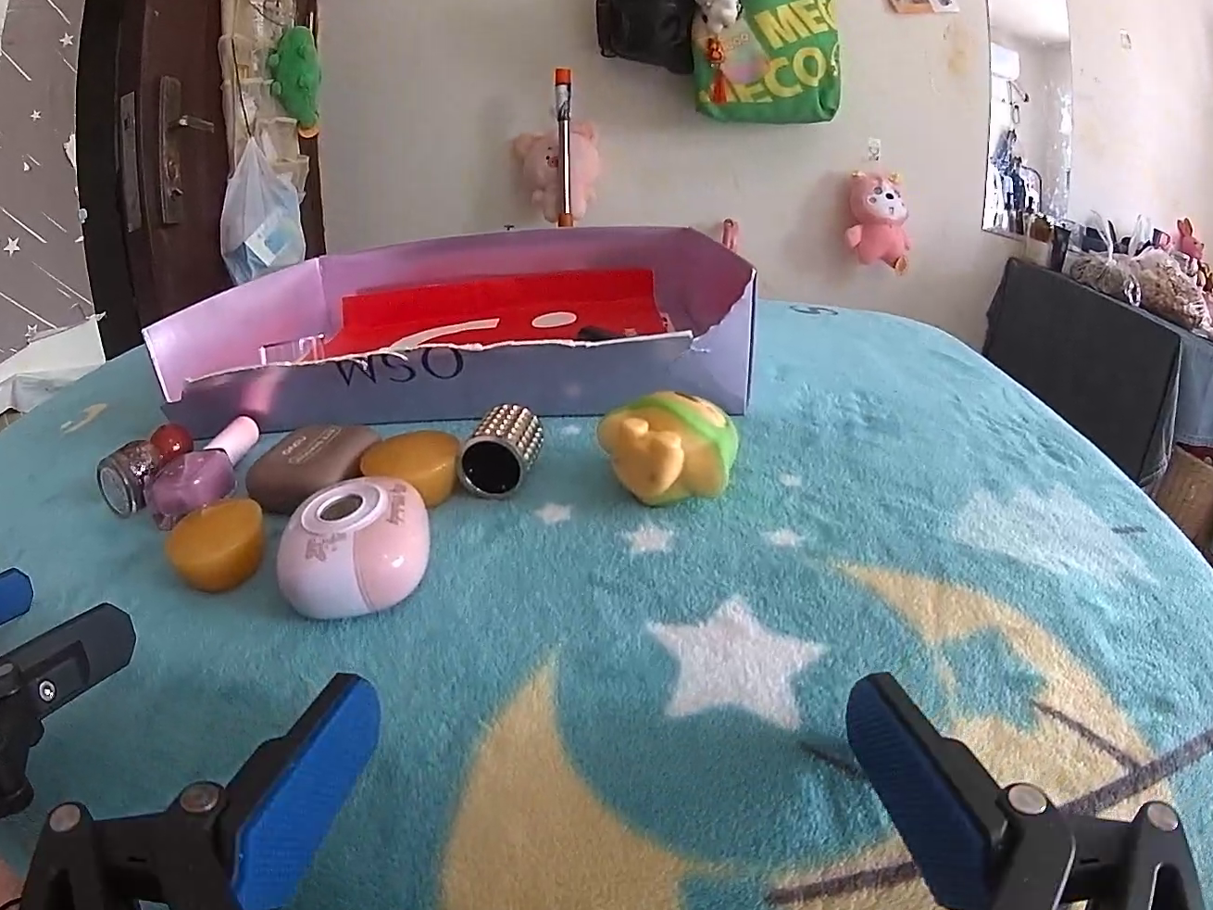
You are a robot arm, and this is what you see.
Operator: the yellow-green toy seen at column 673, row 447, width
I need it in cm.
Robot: Just about 4.2cm.
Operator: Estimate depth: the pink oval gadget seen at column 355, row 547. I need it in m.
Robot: About 0.134m from the camera.
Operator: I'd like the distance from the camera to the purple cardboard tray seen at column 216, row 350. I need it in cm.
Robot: Its depth is about 28.3cm.
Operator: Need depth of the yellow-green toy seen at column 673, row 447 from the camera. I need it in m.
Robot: I'd estimate 0.166m.
